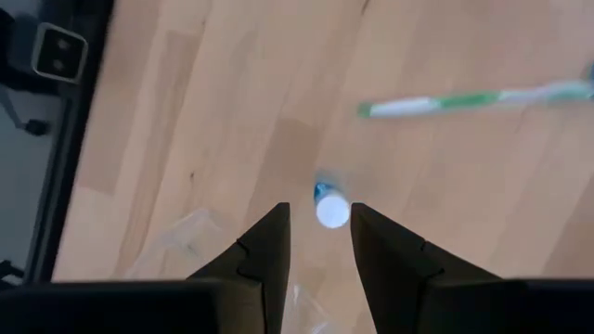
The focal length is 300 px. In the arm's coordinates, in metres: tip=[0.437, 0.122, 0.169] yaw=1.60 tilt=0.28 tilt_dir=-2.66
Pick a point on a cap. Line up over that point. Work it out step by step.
Cap: at (331, 209)
Going straight down, the gripper lands at: (330, 164)
Gap right in the image ≈ 0.001 m
Gap up in the image ≈ -0.021 m
Image right, in the arm's axes = (cos(yaw), sin(yaw)) = (cos(1.60), sin(1.60)) = (-0.029, 1.000)
Image up, in the arm's axes = (-sin(yaw), cos(yaw)) = (-1.000, -0.029)
Move = gap right · image right + gap up · image up = 0.001 · (-0.029, 1.000) + (-0.021) · (-1.000, -0.029) = (0.021, 0.002) m
New position = tip + move = (0.437, 0.122) + (0.021, 0.002) = (0.458, 0.124) m
Distance to move = √(0.021² + 0.002²) = 0.021 m
Already lined up (within 0.02 m)? 0.021 ≥ 0.02, so no
